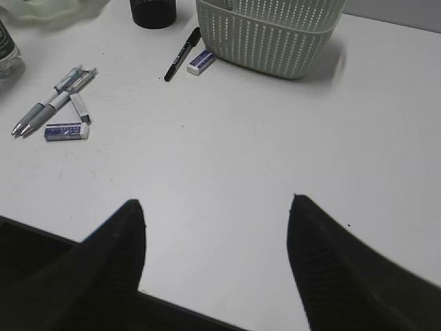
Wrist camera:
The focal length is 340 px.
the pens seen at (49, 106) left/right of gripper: left
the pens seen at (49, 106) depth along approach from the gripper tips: 338 mm
